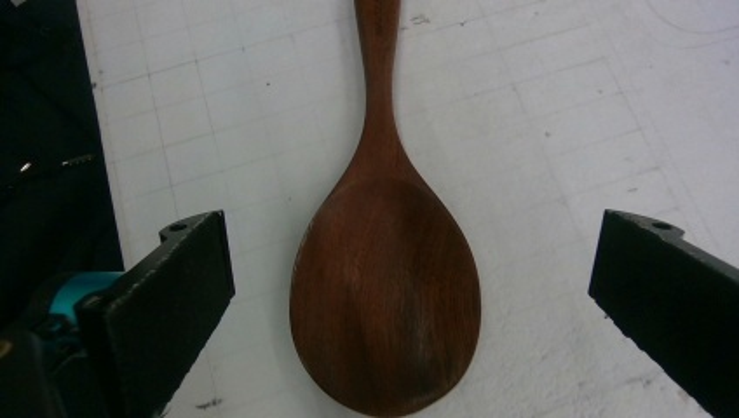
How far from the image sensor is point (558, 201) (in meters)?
0.169

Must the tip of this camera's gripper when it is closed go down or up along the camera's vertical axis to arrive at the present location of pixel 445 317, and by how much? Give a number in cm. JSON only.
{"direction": "down", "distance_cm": 3.5}

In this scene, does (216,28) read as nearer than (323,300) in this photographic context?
No

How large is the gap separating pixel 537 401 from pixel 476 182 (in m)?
0.094

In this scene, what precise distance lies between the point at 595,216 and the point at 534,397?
82mm

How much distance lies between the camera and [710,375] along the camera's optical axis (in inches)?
2.62

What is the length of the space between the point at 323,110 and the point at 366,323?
0.098m

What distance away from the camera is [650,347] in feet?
0.258

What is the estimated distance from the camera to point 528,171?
0.172m

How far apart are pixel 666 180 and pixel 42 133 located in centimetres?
39.2

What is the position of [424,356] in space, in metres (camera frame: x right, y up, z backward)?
(0.021, -0.055, -0.140)

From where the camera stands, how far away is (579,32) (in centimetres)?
18.7

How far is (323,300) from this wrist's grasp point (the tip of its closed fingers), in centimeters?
5.0

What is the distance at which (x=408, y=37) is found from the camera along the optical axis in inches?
7.32

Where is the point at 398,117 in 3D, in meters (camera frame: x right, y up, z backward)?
(0.014, 0.042, -0.177)

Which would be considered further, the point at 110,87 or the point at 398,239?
the point at 110,87

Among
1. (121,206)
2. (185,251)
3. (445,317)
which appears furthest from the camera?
(121,206)

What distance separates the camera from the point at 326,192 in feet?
0.556

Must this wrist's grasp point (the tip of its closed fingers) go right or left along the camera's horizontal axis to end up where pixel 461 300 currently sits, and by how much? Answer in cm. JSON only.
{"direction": "right", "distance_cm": 2.6}

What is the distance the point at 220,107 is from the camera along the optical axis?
0.178 meters

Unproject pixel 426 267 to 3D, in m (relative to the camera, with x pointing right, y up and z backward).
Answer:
(0.022, -0.023, -0.147)

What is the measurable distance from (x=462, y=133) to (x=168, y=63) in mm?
146

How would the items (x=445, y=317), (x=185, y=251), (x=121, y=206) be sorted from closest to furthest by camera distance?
(x=185, y=251), (x=445, y=317), (x=121, y=206)

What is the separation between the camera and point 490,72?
182 mm

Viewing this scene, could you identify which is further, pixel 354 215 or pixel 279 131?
pixel 279 131

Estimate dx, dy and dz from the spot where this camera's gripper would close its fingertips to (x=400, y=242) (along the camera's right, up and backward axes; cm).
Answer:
(0.3, -0.7, -3.6)
